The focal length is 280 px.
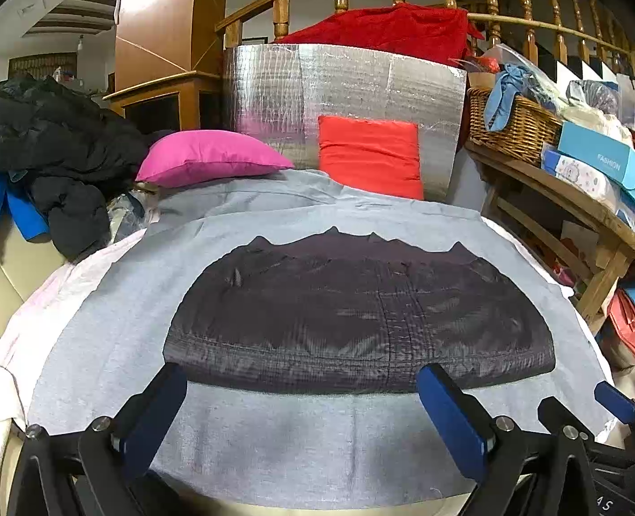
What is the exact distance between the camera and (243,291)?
353mm

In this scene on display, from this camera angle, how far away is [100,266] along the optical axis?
0.45m

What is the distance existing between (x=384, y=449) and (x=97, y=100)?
118.9 centimetres

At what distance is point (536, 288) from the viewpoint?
498 millimetres

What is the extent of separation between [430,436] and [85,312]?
53.6cm

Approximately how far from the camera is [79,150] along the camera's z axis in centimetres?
40.8

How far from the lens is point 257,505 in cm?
16.7

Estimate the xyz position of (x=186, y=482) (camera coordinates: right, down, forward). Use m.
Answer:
(-0.119, 0.204, 0.171)

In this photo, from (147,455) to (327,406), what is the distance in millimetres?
236

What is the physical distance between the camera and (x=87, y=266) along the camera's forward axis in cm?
44.8

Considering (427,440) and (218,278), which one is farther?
(218,278)

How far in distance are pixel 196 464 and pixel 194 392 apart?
0.08 meters

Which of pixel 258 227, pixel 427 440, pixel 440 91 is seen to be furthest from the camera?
pixel 440 91

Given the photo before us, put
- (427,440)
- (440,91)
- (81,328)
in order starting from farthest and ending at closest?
1. (440,91)
2. (81,328)
3. (427,440)

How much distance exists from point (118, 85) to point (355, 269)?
97.8 centimetres

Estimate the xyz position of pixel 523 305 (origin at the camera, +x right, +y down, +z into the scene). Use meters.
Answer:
(0.325, 0.064, 0.341)

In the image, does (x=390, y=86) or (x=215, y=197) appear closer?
(x=215, y=197)

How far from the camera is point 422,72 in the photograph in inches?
33.08

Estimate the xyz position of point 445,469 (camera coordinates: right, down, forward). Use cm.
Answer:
(13.5, 20.6, 19.5)

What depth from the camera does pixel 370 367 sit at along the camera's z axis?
275 mm

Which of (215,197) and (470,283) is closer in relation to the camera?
(470,283)

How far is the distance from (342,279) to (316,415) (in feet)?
0.61

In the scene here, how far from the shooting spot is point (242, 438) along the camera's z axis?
220 millimetres
